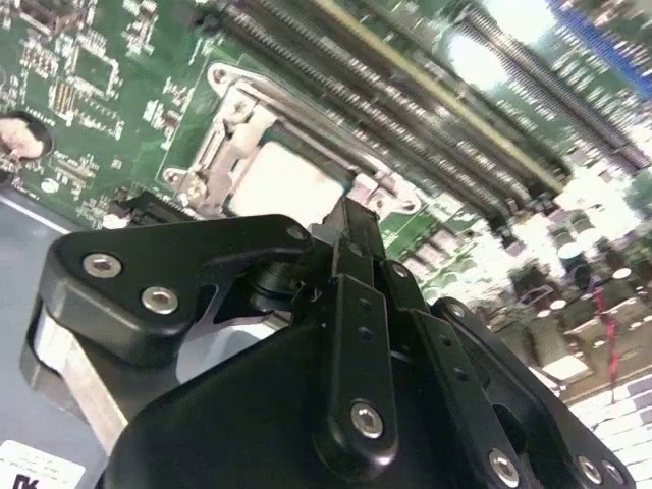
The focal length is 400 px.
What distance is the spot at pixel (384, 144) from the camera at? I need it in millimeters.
The depth is 164 mm.
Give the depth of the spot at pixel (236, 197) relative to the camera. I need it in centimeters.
It's about 18.4 cm away.
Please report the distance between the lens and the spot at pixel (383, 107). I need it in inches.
6.1 in from the camera.
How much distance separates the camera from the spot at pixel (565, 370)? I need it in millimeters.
Depth: 191 mm.
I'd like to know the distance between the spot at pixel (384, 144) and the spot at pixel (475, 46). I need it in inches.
roughly 1.8 in
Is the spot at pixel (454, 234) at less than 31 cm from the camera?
yes
